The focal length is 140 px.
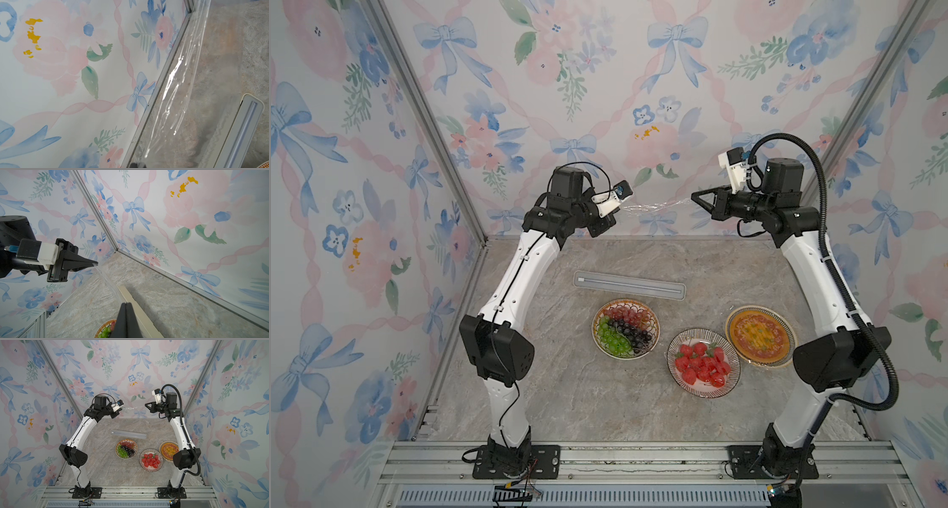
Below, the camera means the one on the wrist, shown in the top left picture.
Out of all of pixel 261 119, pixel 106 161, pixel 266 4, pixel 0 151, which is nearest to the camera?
pixel 0 151

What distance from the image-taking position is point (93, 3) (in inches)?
14.18

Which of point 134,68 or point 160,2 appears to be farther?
point 160,2

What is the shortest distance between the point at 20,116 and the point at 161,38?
1.700 feet

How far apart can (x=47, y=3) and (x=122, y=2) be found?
206 millimetres

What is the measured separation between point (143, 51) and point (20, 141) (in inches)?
16.51

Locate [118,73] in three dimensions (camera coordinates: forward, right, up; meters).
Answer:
(0.447, -0.050, 0.029)

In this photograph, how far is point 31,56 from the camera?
27.9cm

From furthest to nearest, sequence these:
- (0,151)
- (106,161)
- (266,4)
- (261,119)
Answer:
1. (266,4)
2. (106,161)
3. (261,119)
4. (0,151)

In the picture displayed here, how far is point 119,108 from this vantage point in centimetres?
46.5

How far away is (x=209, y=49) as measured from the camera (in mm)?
528

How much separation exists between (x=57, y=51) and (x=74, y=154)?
0.813 feet

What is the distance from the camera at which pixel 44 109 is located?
30.5cm

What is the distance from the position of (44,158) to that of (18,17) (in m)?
0.278

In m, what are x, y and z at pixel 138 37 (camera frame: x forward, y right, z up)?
(0.490, 0.015, 0.153)

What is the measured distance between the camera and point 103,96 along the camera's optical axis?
16.30 inches

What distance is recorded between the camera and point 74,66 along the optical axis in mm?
343

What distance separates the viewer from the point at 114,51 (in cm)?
42.2

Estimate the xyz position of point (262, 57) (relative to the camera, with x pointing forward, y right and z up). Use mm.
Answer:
(416, 392, 76)

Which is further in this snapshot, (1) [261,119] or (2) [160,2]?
(2) [160,2]

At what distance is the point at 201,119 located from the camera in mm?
425

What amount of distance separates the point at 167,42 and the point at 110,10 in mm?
317
